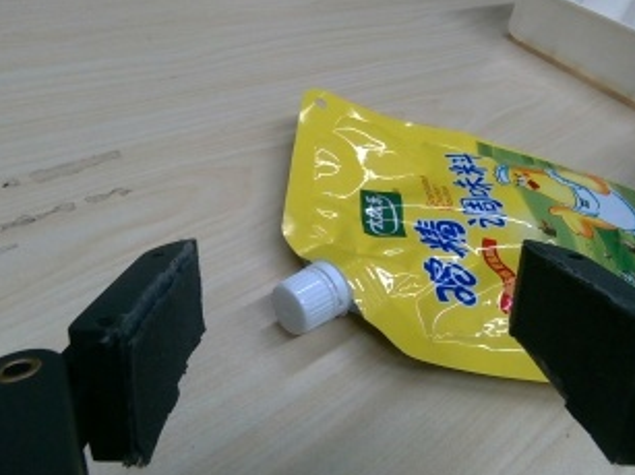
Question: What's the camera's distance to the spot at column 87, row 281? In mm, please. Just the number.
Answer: 169

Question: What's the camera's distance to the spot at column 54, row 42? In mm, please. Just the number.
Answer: 276

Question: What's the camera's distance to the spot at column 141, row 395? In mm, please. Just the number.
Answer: 68

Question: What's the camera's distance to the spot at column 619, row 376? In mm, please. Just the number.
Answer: 70

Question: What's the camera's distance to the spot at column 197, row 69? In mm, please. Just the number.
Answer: 285

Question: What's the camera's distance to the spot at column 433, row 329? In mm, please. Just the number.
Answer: 164

